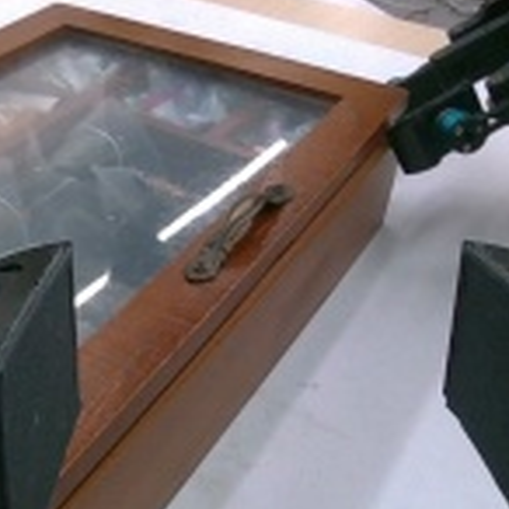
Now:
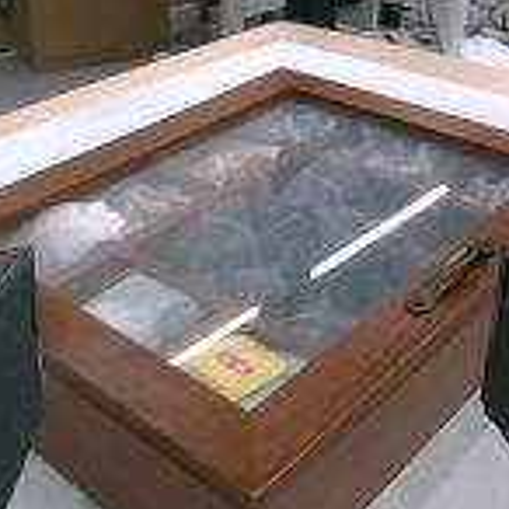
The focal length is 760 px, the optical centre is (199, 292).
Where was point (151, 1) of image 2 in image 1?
out of view
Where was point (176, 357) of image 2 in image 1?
out of view
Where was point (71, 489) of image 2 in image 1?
out of view
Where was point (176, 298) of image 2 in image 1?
out of view
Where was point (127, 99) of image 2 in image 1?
out of view
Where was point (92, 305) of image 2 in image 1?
out of view
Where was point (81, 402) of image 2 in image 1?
out of view
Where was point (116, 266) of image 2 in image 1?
out of view
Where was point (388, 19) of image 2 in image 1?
out of view
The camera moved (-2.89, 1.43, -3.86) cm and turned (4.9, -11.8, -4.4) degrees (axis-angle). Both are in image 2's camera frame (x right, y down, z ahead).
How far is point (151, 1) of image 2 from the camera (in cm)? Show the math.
Match in image 1: out of view, so can't triangulate
Depth ≈ 277.0 cm
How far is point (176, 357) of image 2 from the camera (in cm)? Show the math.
Match in image 1: out of view, so can't triangulate
Depth ≈ 25.0 cm
